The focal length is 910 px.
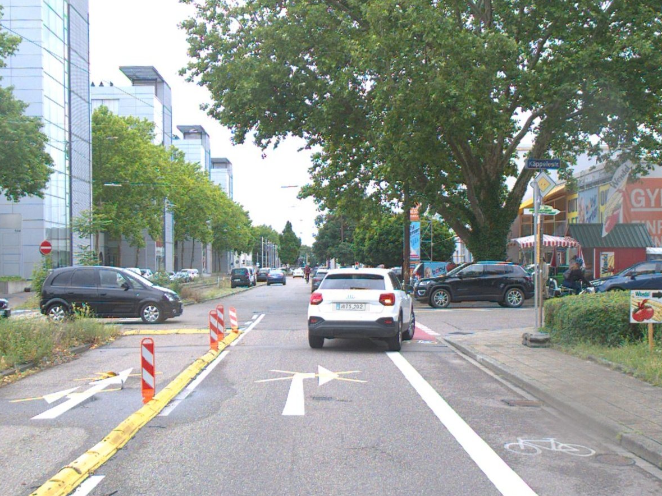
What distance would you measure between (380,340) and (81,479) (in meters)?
11.0

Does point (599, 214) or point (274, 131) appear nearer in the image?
point (274, 131)

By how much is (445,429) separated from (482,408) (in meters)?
1.72

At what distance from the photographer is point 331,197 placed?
42.5 metres

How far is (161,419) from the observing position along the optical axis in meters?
9.75

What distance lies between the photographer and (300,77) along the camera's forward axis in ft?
113

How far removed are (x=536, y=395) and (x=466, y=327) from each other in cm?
1197

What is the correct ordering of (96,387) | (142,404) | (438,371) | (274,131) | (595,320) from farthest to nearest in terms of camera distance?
(274,131) > (595,320) > (438,371) > (96,387) > (142,404)

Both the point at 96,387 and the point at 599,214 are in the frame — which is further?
the point at 599,214

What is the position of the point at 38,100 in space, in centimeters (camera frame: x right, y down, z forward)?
(-2335, -1124, 7238)

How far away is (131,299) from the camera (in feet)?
83.0

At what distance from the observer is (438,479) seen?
6.94 metres

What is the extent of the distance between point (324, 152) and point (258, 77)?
12.4 meters

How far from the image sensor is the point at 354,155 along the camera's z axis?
143 feet

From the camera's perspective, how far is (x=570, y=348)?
15.7 m

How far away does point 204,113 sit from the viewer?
4042 cm

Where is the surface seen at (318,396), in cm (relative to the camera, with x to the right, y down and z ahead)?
(-16, 178, 1134)

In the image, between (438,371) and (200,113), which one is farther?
(200,113)

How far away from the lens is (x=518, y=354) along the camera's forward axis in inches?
614

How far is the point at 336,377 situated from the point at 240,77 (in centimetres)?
2484

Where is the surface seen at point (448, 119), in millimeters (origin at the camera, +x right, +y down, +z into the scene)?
(4368, -4557, 33789)

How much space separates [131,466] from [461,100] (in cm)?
2562

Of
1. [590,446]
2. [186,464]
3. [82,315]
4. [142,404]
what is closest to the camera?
[186,464]
